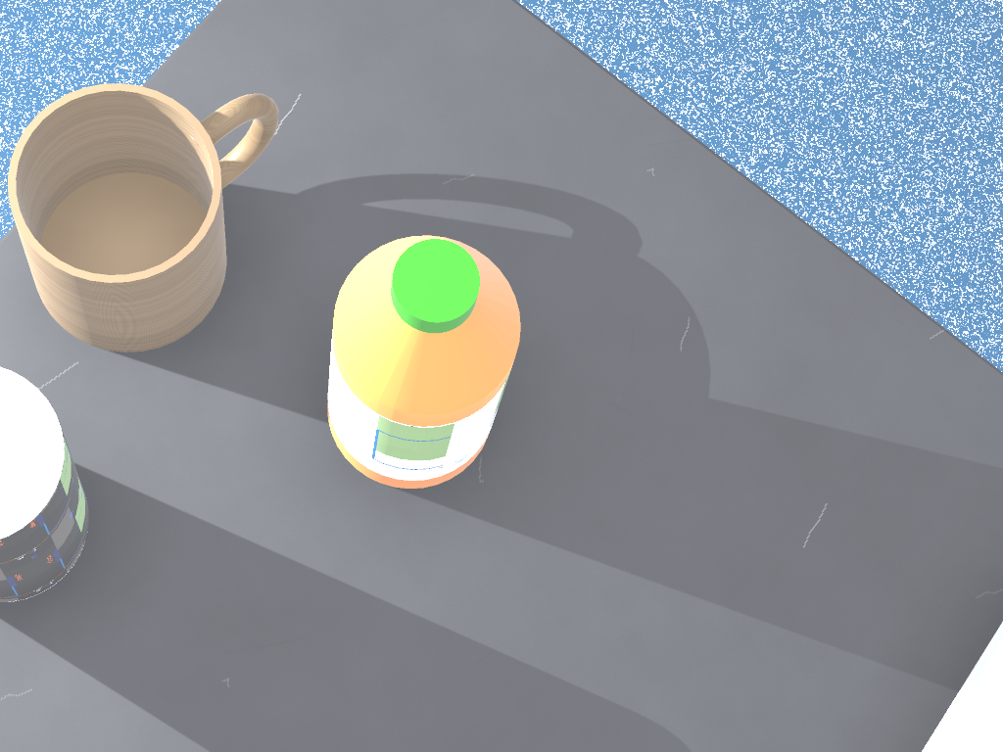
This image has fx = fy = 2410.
the mug seen at 129,210 depth from viewpoint:
993 mm.
the bottle seen at 419,359 z-depth:
843 mm.
range to pixel 208,334:
986 mm.
estimated 3D distance, pixel 961,688 to the mug seen at 129,210:
392 mm.
pixel 587,167 depth from viewpoint:
1020 mm.
depth to pixel 961,688:
973 mm.
